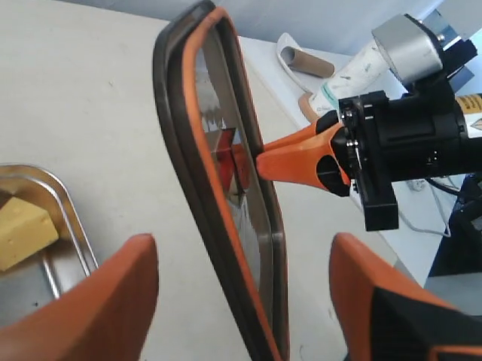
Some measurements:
For alignment with the cheese located at (27,229), is a left correction of the hand required?
[A] Yes [B] No
=> A
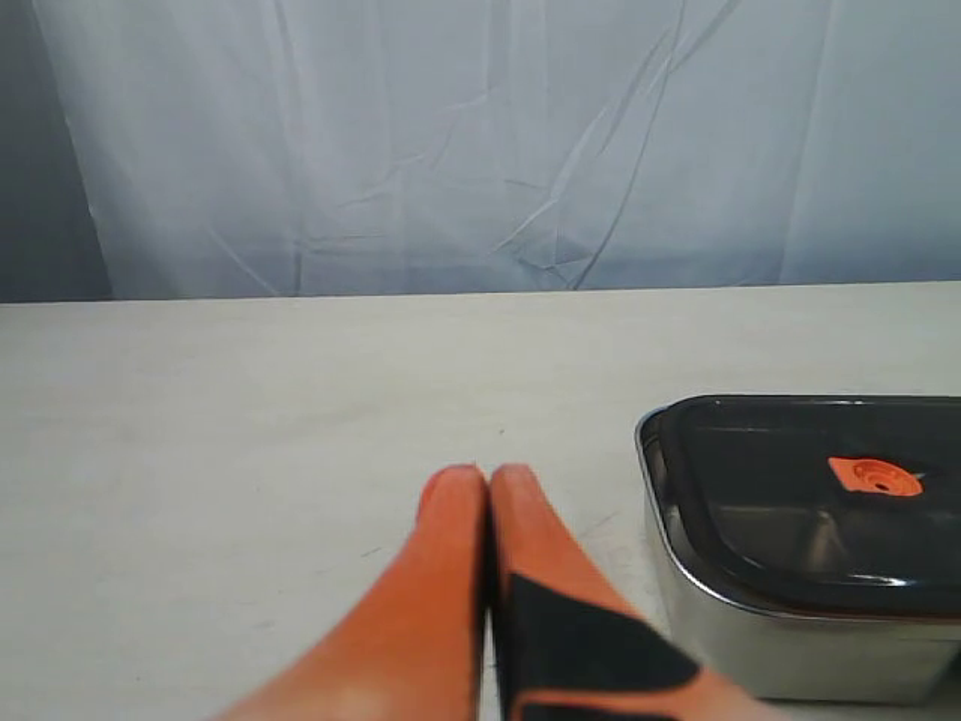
For alignment with the lunch box located at (805,514), is a left correction of the hand required?
[A] No [B] Yes
=> A
